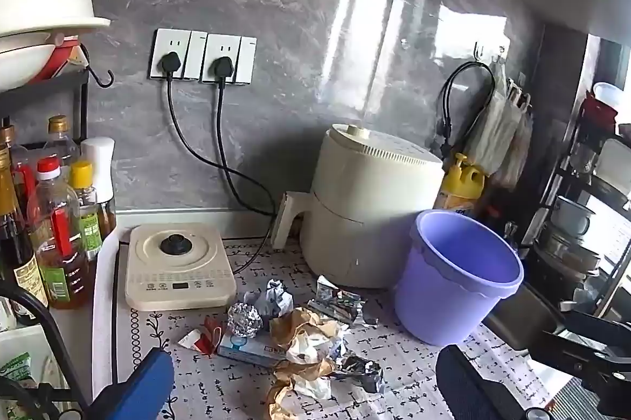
1. Where would the purple bucket at (451,299) land, top or bottom, once the image is given a quarter-turn counterclockwise?
Top.
2. If someone looks at this photo as it is, which side, right or left, should they search for the purple bucket at (451,299)?
Right.
